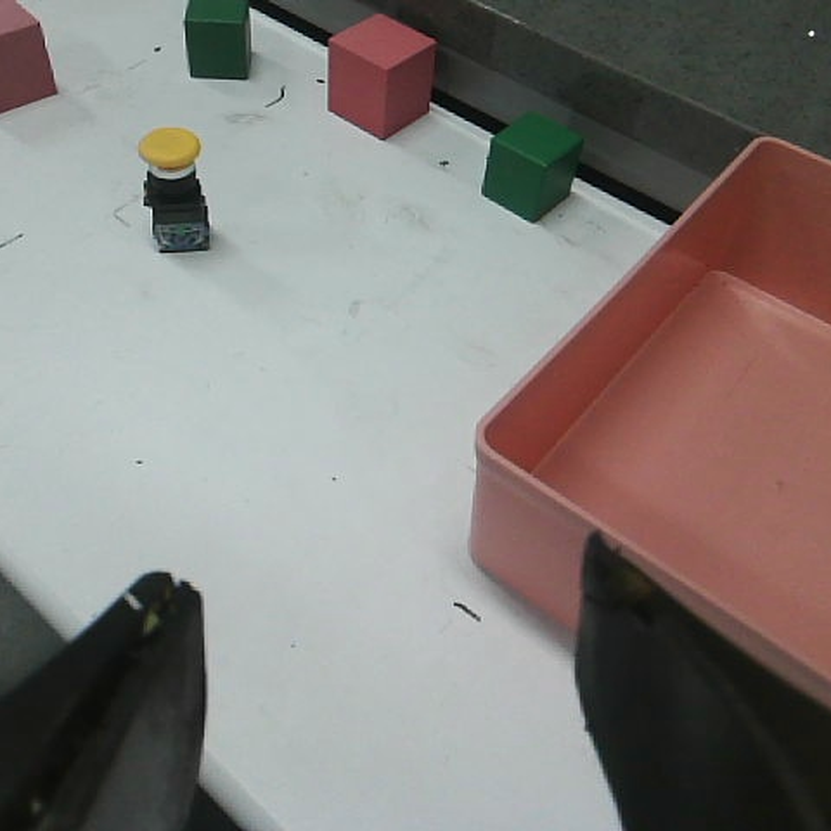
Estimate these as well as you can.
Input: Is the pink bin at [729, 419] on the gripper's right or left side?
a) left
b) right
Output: b
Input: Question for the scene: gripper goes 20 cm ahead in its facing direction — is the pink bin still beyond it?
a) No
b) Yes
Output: b
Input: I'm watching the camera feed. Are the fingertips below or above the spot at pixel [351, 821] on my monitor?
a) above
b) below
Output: a
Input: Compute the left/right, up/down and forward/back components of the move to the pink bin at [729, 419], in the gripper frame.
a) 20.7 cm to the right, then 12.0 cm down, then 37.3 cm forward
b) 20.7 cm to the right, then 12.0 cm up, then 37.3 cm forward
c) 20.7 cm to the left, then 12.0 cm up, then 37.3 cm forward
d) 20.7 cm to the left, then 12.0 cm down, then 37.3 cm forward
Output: a
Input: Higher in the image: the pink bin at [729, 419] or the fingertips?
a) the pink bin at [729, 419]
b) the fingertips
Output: a
